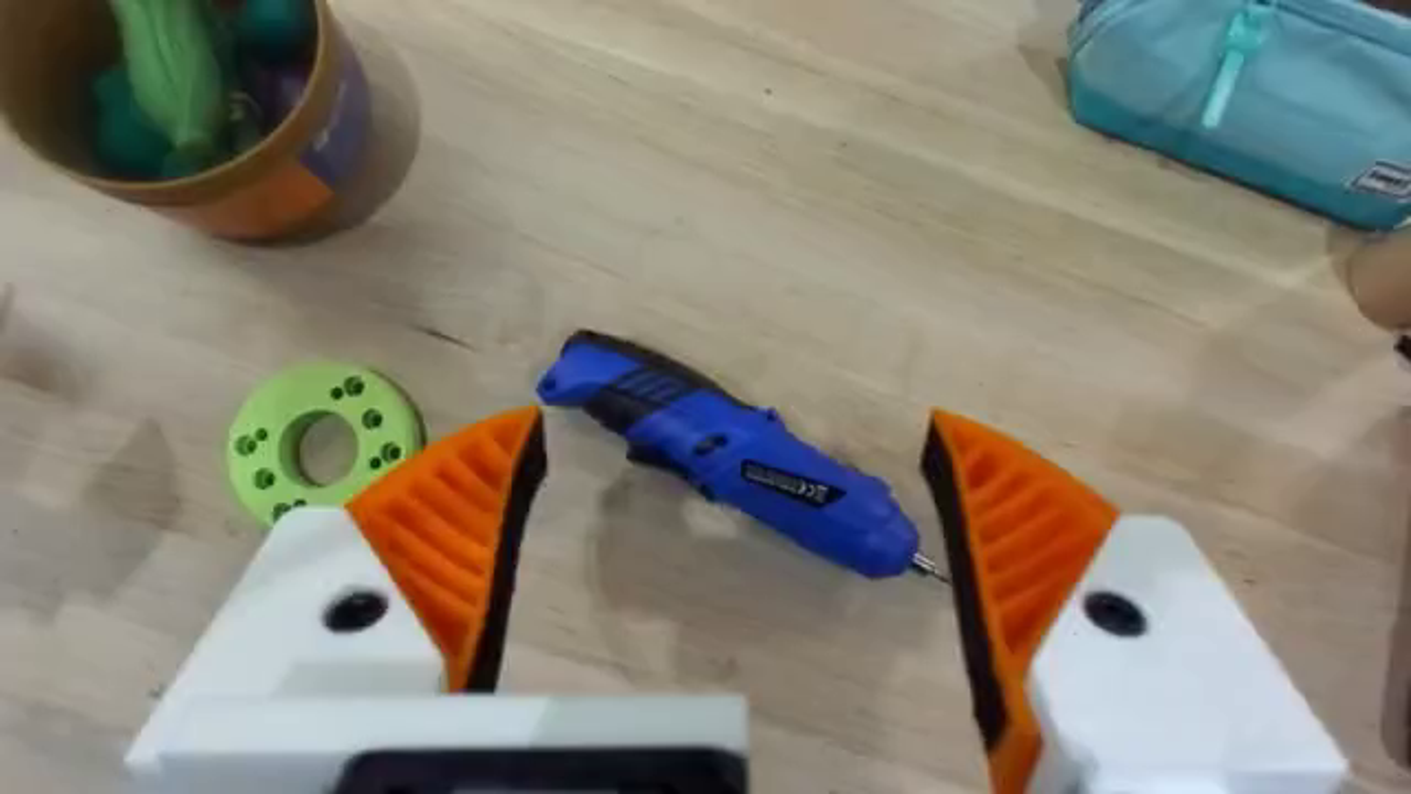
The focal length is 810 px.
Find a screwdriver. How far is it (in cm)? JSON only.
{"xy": [739, 451], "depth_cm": 38.6}
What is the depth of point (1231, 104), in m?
0.41
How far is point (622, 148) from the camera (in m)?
0.45
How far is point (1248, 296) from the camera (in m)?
0.46
